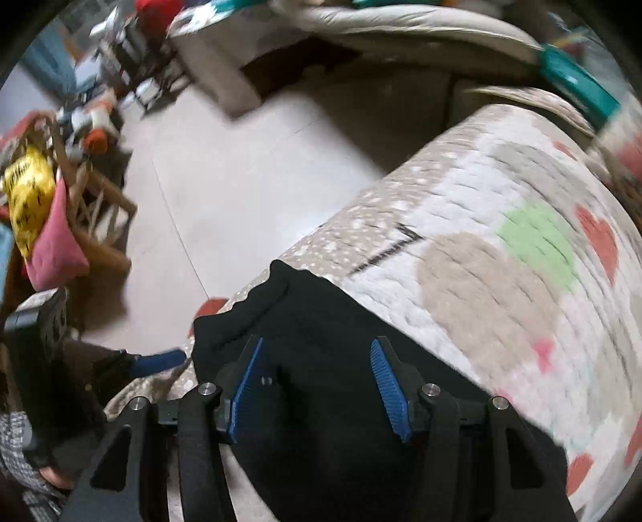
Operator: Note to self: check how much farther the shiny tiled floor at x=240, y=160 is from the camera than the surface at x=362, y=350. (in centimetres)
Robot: 56.3 cm
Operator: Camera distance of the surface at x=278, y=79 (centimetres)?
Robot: 75.6 cm
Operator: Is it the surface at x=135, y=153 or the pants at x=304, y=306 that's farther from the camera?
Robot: the surface at x=135, y=153
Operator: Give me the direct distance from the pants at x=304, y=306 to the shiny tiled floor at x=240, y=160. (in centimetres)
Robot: 71.5 cm
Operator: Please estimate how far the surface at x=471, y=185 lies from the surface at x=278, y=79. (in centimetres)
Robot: 97.1 cm
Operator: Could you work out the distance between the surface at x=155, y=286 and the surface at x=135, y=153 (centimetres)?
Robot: 87.6 cm
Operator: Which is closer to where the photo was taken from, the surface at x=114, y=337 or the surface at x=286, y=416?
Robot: the surface at x=286, y=416
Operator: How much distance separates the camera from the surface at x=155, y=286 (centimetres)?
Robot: 61.9 cm
